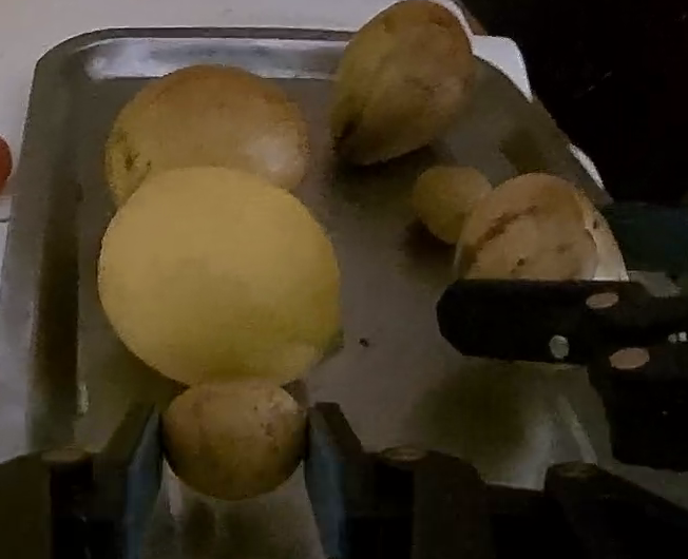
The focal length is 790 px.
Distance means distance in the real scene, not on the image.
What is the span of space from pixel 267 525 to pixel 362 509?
7.2 cm

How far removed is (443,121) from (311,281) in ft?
0.420

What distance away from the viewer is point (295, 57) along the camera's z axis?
331 mm

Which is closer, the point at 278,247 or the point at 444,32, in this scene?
the point at 278,247

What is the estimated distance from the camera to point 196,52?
32.0 centimetres

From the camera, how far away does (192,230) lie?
0.174 metres

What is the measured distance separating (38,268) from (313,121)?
0.139 m

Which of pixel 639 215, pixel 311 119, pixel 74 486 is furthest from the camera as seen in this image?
pixel 311 119

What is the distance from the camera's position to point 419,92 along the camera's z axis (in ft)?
0.898

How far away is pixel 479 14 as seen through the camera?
0.906 meters

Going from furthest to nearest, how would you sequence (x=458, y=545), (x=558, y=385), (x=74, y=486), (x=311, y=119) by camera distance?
(x=311, y=119), (x=558, y=385), (x=74, y=486), (x=458, y=545)

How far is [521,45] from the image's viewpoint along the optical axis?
947 mm

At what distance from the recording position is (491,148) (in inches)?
12.38

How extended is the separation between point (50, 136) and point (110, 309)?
10.2 centimetres

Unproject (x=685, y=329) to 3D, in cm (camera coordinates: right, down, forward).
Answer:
(6.0, 0.9, 12.8)

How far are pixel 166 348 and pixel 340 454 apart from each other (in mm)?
65

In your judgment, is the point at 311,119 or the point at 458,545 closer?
the point at 458,545

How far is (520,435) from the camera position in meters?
0.211

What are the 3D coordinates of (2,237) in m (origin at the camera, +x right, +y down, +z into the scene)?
(-0.105, -0.012, 0.225)

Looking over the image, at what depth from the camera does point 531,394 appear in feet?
0.731

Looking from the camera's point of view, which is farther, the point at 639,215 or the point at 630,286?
the point at 639,215

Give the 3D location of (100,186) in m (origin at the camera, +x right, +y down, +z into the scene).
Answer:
(-0.081, -0.031, 0.253)

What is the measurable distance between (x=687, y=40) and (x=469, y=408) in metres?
0.821
